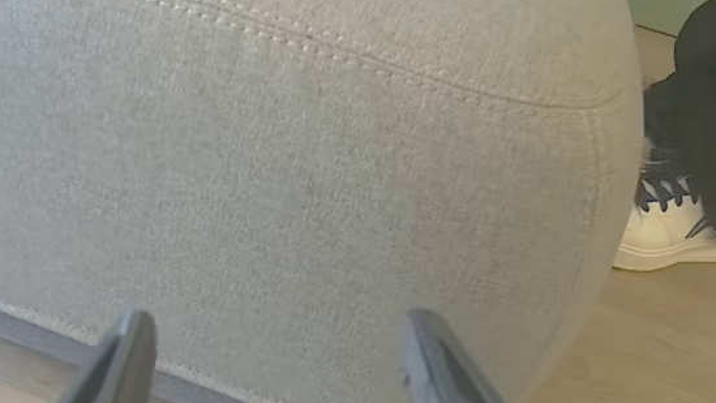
the surface at 464,29 camera depth: 29.1 cm
range to the surface at 476,275: 30.0 cm
viewer distance to the surface at 284,249: 30.6 cm
the surface at 331,260 distance from lens: 30.4 cm
the surface at 260,284 depth estimate: 32.1 cm
the surface at 438,185 observed depth: 28.3 cm
